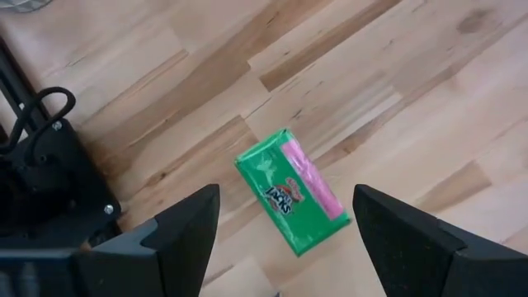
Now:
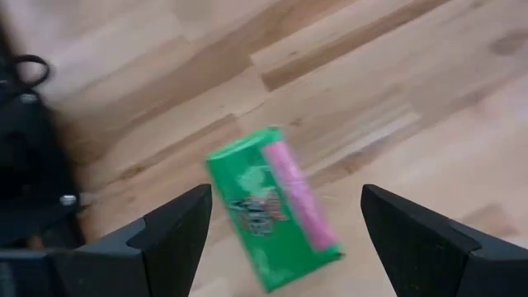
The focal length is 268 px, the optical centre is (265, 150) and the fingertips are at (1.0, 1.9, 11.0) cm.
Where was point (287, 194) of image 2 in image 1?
[303, 180]
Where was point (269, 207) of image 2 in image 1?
[291, 191]
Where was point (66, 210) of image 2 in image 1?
[108, 219]
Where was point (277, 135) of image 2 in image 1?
[288, 135]
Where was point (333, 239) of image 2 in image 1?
[343, 209]
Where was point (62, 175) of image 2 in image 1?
[99, 188]
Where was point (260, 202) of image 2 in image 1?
[282, 189]
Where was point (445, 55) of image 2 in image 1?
[419, 39]
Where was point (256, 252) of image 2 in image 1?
[285, 226]
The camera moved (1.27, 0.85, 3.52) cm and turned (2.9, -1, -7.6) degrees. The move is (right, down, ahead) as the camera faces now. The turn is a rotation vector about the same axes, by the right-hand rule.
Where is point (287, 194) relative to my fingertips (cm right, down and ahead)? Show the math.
Same point in image 1: (303, 180)
Lens distortion: small
With the camera's turn undone = (303, 180) rotated by (-2.9, 1, 7.6) degrees = (303, 199)
Disparity in x = 303 − 287 = 16 px
Pixels from centre = 303 − 265 = 38 px
Depth = (focal length × move right − pixels from centre × move ahead) ÷ disparity = (268 × 1.27 − 38 × 3.52) ÷ 16 = (340.36 − 133.76) ÷ 16 = 206.6 ÷ 16 = 12.9 cm
Right of the camera = (x − centre x) × depth ÷ focal length = (287 − 265) × 12.9 ÷ 268 = 1.1 cm
Down from the camera = (y − centre y) × depth ÷ focal length = (194 − 150) × 12.9 ÷ 268 = 2.1 cm
Offset = (right, down, depth) − fingertips = (1.1, 2.1, 12.9) − (1.0, 1.9, 11.0) = (0.1, 0.2, 1.9) cm
Between the fingers? no
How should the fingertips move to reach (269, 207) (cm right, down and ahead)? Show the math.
Same point in image 1: (291, 191)
Lens distortion: small
With the camera's turn undone = (291, 191) rotated by (-2.9, 1, 7.6) degrees = (289, 208)
Disparity in x = 289 − 269 = 20 px
Pixels from centre = 289 − 265 = 24 px
Depth = (focal length × move right − pixels from centre × move ahead) ÷ disparity = (268 × 1.27 − 24 × 3.52) ÷ 20 = (340.36 − 84.48) ÷ 20 = 255.88 ÷ 20 = 12.8 cm
Right of the camera = (x − centre x) × depth ÷ focal length = (269 − 265) × 12.8 ÷ 268 = 0.2 cm
Down from the camera = (y − centre y) × depth ÷ focal length = (207 − 150) × 12.8 ÷ 268 = 2.7 cm
Offset = (right, down, depth) − fingertips = (0.2, 2.7, 12.8) − (1.0, 1.9, 11.0) = (-0.8, 0.8, 1.8) cm
Between the fingers? maybe
